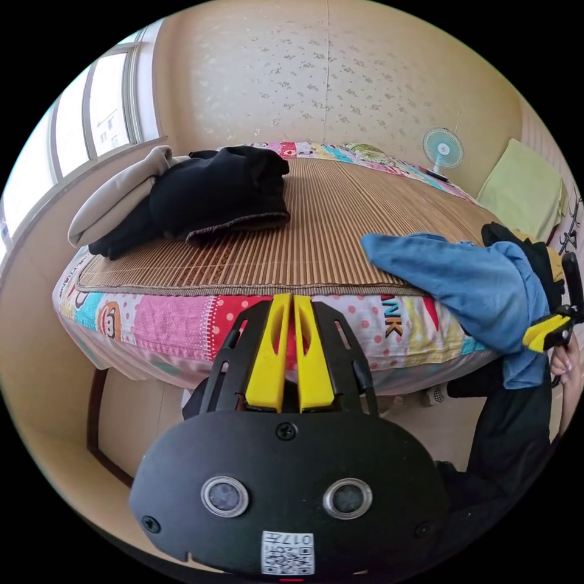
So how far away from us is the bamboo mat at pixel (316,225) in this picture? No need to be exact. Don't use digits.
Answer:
twenty-nine centimetres
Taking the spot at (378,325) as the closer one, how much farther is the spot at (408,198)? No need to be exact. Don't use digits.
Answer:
twenty-eight centimetres
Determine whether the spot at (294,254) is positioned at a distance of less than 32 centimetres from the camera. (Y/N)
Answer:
Y
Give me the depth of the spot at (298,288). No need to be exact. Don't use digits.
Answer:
twenty centimetres
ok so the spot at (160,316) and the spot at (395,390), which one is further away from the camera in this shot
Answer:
the spot at (395,390)
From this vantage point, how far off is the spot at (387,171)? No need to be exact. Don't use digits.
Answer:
seventy-six centimetres
